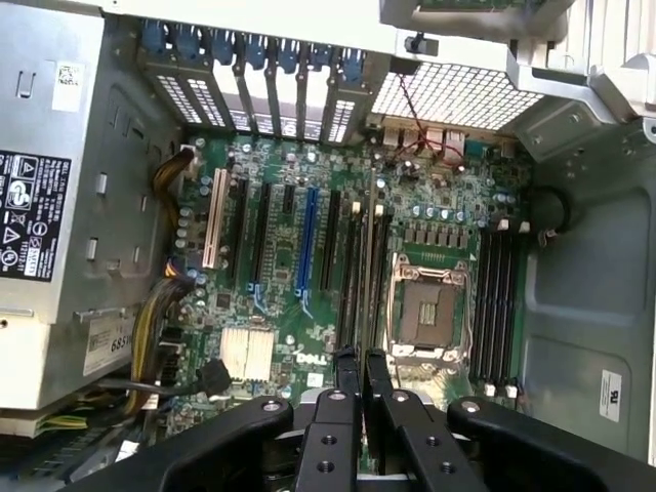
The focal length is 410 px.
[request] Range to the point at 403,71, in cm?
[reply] 24.5 centimeters.
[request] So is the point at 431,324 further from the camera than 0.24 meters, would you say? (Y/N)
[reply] Y.
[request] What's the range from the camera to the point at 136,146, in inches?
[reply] 10.8 inches.
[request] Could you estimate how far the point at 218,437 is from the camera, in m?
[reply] 0.087 meters.
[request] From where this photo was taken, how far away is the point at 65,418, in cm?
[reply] 27.1 centimeters.
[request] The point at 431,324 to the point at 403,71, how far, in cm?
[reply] 21.8 centimeters.
